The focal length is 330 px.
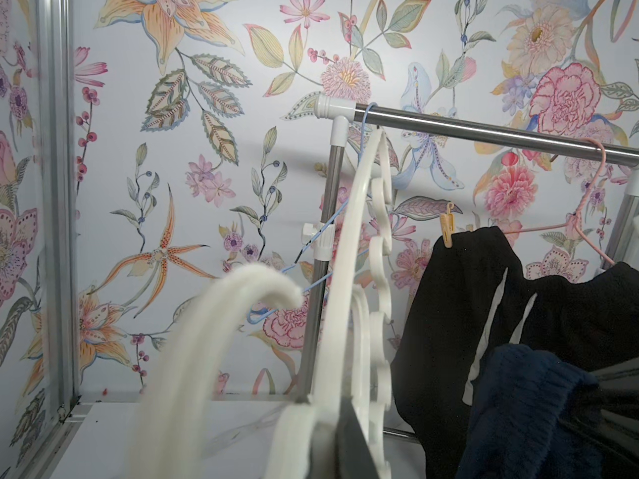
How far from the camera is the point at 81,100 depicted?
0.549 meters

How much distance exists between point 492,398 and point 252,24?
60.8cm

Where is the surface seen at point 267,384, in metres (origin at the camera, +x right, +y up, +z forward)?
(-0.116, -0.303, 0.756)

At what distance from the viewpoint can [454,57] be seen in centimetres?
64.8

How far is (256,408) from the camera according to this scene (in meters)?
0.686

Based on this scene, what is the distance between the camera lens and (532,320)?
45.7 cm

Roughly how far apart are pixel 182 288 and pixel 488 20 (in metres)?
0.783

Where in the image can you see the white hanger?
(173, 378)

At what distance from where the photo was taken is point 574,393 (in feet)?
0.597

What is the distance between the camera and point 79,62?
0.535 m

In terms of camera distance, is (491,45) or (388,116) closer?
(388,116)

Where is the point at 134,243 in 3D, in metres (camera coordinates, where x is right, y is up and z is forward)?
(-0.344, -0.007, 0.627)

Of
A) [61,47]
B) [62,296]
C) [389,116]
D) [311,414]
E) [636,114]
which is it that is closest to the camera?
[311,414]

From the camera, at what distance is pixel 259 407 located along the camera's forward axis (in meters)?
0.690

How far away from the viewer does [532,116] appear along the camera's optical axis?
0.711m

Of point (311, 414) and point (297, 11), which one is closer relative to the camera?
point (311, 414)

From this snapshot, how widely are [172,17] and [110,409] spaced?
661 mm

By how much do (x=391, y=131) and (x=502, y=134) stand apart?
27.3 cm
